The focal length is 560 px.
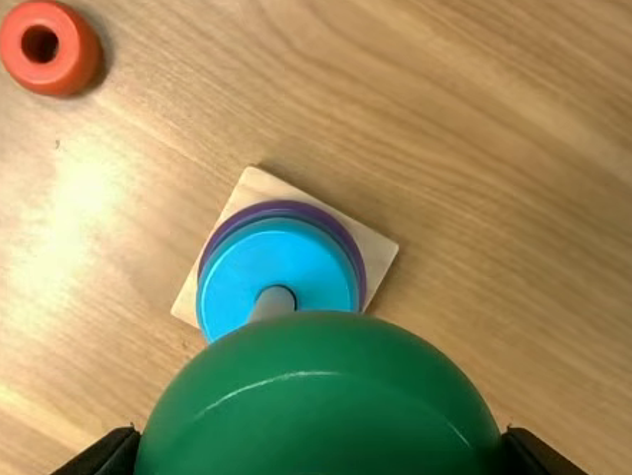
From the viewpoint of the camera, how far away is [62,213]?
0.28 m

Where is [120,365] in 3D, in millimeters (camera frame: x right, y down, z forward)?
(-103, 68, 292)

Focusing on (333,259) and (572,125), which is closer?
(333,259)

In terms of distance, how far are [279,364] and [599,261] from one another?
0.26 meters

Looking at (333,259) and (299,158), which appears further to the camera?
(299,158)

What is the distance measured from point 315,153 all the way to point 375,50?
59mm

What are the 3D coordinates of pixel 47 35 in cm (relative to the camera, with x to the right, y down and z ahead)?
(-12.5, -9.5, 26.2)

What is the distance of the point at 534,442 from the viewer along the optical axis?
0.08 meters

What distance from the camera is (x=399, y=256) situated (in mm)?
288

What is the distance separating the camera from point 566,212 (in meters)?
0.29

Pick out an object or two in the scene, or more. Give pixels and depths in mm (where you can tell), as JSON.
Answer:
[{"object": "peg", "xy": [275, 302], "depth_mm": 199}, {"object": "light blue ring", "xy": [266, 262]}, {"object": "dark green ring", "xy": [323, 412]}]

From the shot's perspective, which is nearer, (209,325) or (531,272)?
(209,325)

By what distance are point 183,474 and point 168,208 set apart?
0.22 metres

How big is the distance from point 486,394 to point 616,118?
0.16 meters

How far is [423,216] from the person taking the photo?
0.29 m

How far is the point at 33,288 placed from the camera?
0.29 meters

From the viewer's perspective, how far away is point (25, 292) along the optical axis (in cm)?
28.7

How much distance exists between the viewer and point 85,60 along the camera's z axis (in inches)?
10.24
